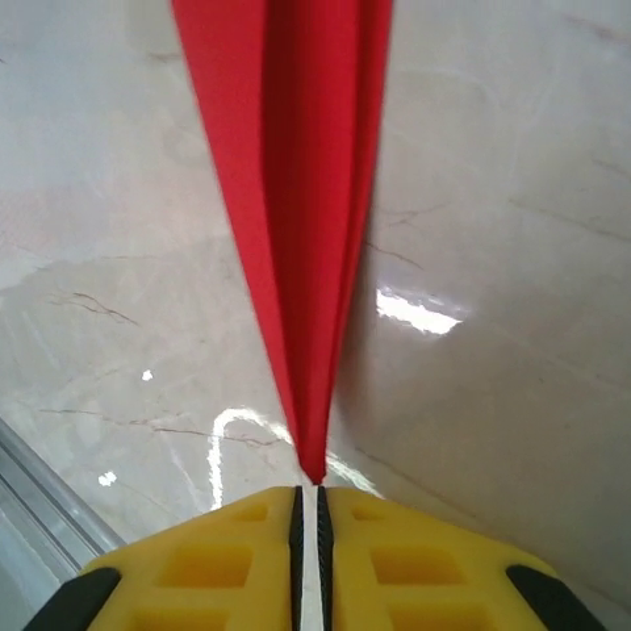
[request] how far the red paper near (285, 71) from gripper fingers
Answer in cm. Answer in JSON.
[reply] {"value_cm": 7.4}
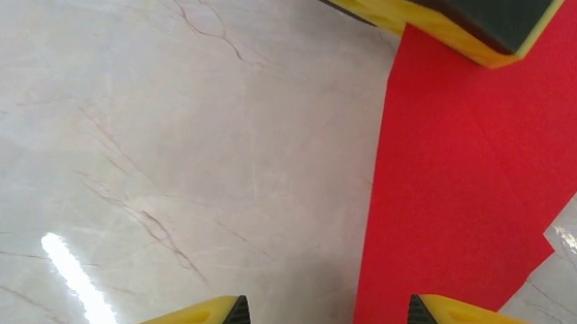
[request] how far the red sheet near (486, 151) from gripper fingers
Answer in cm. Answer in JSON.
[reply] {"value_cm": 8.7}
